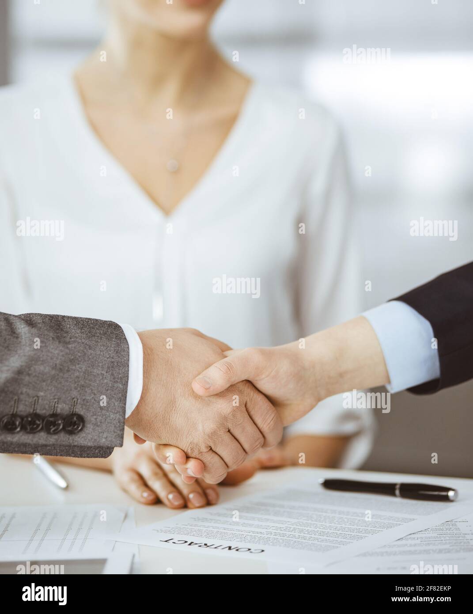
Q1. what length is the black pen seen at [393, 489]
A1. Estimated 0.130 m.

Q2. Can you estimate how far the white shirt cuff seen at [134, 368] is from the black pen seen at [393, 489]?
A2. It's about 0.268 m.

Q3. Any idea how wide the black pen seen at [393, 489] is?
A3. Somewhere near 0.013 m.

